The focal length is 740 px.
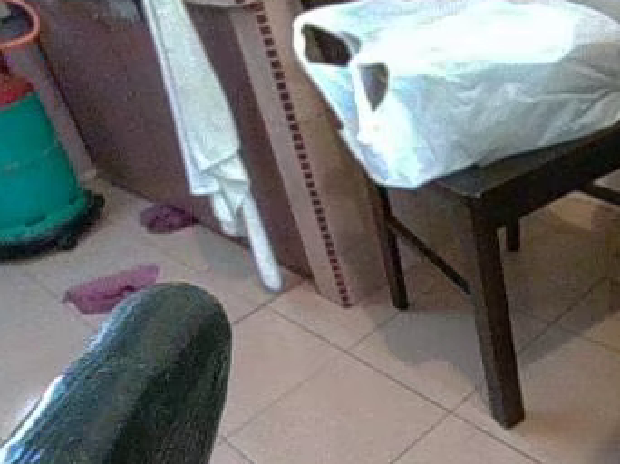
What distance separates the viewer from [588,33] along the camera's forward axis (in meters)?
0.899

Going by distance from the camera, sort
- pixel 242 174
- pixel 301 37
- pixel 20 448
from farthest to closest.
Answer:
pixel 242 174 → pixel 301 37 → pixel 20 448

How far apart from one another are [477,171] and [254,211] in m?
0.609

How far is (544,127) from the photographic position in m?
0.915

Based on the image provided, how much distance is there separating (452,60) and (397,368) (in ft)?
1.825

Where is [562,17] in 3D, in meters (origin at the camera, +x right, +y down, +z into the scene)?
(0.329, -0.281, 0.938)

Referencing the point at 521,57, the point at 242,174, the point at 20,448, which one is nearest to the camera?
the point at 20,448

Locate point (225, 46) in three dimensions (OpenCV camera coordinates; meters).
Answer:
(-0.133, -0.306, 1.272)

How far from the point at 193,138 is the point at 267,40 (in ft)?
0.868

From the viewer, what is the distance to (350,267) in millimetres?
1382

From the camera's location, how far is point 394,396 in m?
1.181

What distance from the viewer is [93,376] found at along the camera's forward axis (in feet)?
0.249

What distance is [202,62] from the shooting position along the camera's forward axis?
1321mm

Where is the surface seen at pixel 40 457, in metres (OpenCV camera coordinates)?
(-0.023, 0.019, 0.066)

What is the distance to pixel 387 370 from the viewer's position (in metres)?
1.237

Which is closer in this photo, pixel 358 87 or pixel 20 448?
pixel 20 448

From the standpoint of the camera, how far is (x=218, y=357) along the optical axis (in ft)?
0.324

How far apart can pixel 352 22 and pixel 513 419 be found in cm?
62.7

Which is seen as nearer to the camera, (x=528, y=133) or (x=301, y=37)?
(x=528, y=133)

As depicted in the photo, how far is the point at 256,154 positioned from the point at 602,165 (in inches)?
25.85

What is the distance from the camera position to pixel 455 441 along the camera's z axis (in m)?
1.065

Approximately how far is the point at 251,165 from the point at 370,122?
498 millimetres
